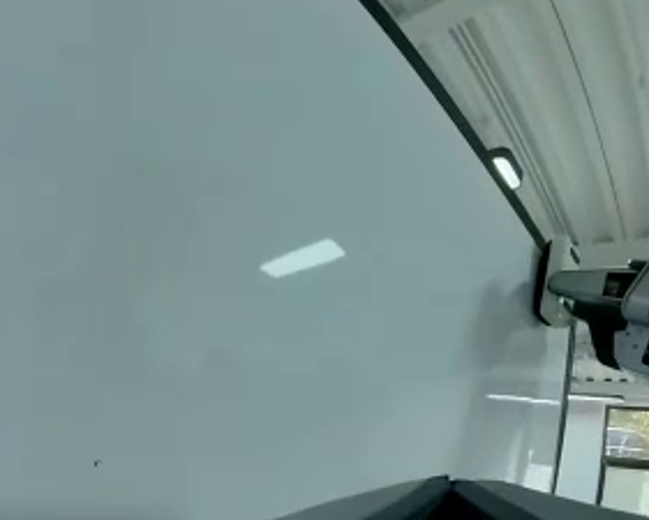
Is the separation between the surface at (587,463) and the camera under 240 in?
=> Yes
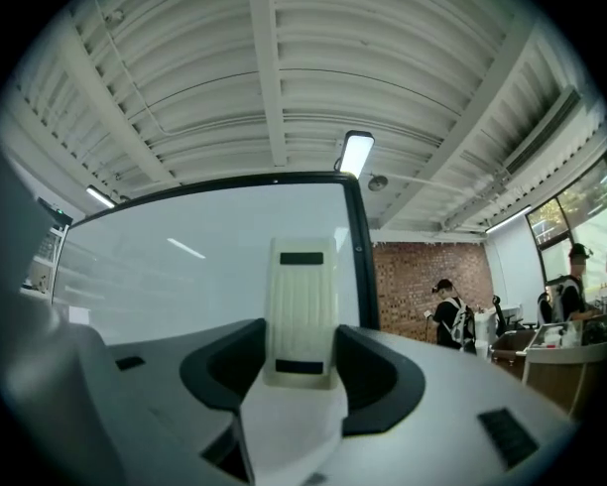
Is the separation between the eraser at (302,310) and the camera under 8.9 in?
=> Yes
